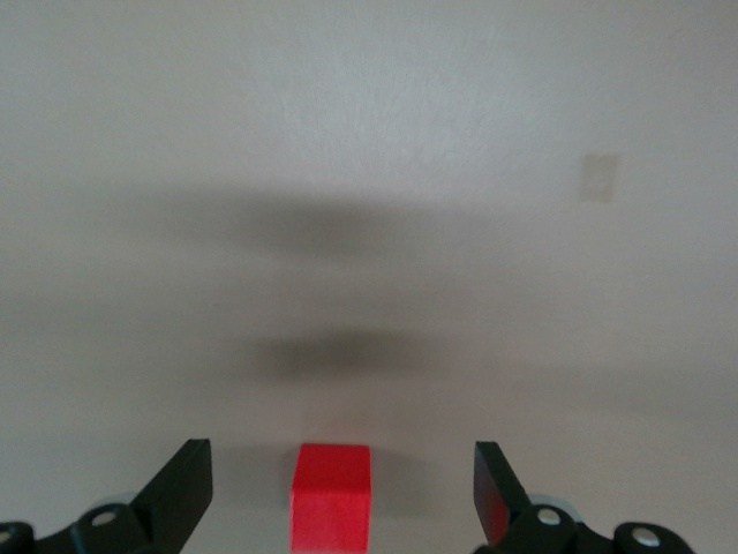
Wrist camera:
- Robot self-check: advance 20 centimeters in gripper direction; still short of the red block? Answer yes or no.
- no
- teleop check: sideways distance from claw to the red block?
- 1.5 centimeters left
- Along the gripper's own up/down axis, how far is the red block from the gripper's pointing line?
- 7.0 centimeters down
